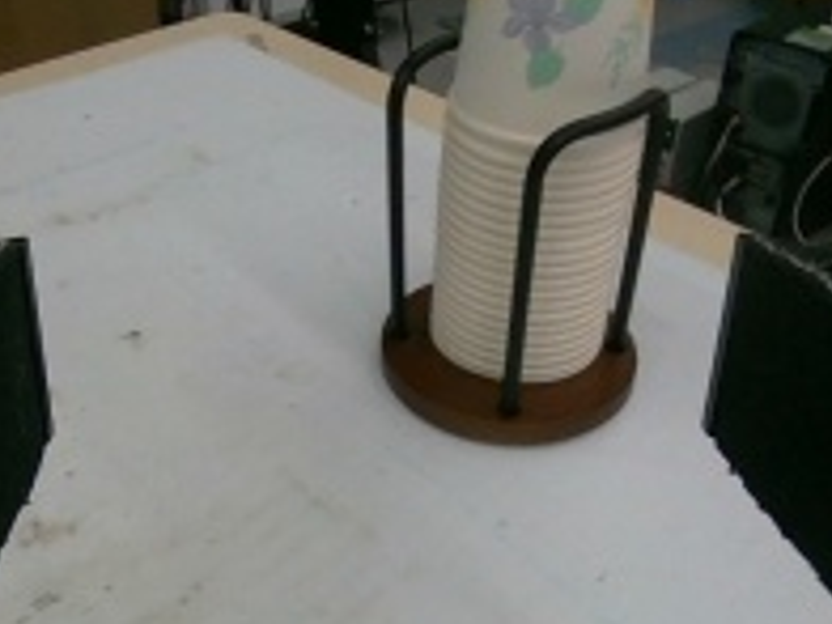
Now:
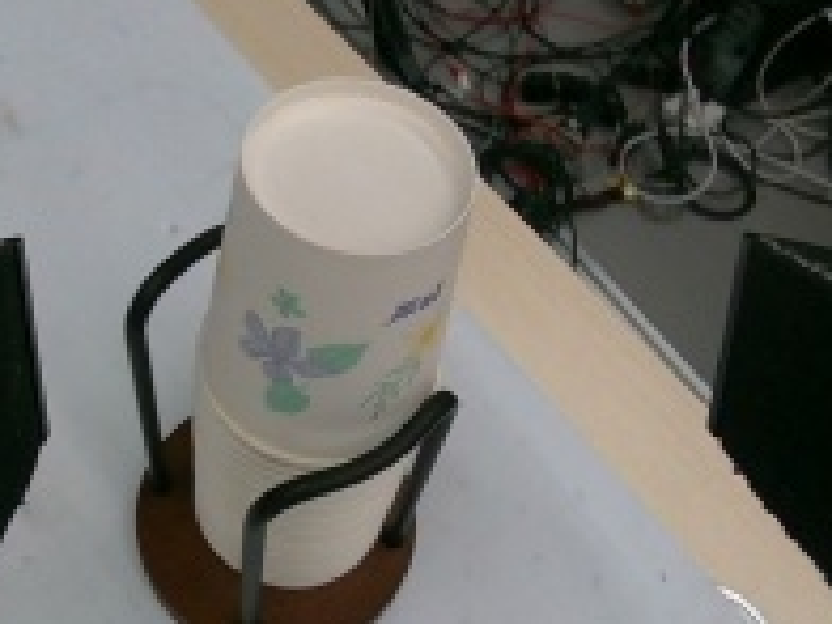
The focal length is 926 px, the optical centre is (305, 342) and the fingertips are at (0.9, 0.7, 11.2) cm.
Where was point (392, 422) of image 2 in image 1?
[624, 95]
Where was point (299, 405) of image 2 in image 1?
[556, 71]
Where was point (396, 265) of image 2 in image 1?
out of view
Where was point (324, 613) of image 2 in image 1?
[567, 402]
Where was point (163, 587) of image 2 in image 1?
[419, 404]
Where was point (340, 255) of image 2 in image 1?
out of view
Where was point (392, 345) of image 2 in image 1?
out of view
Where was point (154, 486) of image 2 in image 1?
[396, 333]
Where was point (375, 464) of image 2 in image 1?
[620, 116]
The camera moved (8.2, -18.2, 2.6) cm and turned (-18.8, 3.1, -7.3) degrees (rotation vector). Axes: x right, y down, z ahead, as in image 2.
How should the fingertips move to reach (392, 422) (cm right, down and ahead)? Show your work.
Same point in image 1: (624, 95)
Lens distortion: small
With the camera's turn undone = (624, 95) rotated by (18.8, -3.1, 7.3) degrees = (665, -217)
Parallax in y = -217 − 422 = -639 px
Pixels from centre = -217 − 342 = -559 px
Depth = (focal length × move down − pixels from centre × move ahead) ÷ parallax = (926 × (-18.2) − (-559) × 2.6) ÷ (-639) = (-16853.2 − (-1453.4)) ÷ (-639) = -15399.8 ÷ (-639) = 24.1 cm
Right of the camera = (x − centre x) × depth ÷ focal length = (392 − 305) × 24.1 ÷ 926 = 2.3 cm
Down from the camera = (y − centre y) × depth ÷ focal length = (422 − 342) × 24.1 ÷ 926 = 2.1 cm
Offset = (right, down, depth) − fingertips = (2.3, 2.1, 24.1) − (0.9, 0.7, 11.2) = (1.4, 1.4, 12.9) cm
Between the fingers? no
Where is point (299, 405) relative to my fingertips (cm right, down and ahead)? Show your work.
Same point in image 1: (556, 71)
Lens distortion: small
With the camera's turn undone = (556, 71) rotated by (18.8, -3.1, 7.3) degrees = (597, -261)
Parallax in y = -261 − 405 = -666 px
Pixels from centre = -261 − 342 = -603 px
Depth = (focal length × move down − pixels from centre × move ahead) ÷ parallax = (926 × (-18.2) − (-603) × 2.6) ÷ (-666) = (-16853.2 − (-1567.8)) ÷ (-666) = -15285.4 ÷ (-666) = 23.0 cm
Right of the camera = (x − centre x) × depth ÷ focal length = (299 − 305) × 23.0 ÷ 926 = -0.1 cm
Down from the camera = (y − centre y) × depth ÷ focal length = (405 − 342) × 23.0 ÷ 926 = 1.6 cm
Offset = (right, down, depth) − fingertips = (-0.1, 1.6, 23.0) − (0.9, 0.7, 11.2) = (-1.0, 0.9, 11.8) cm
Between the fingers? no
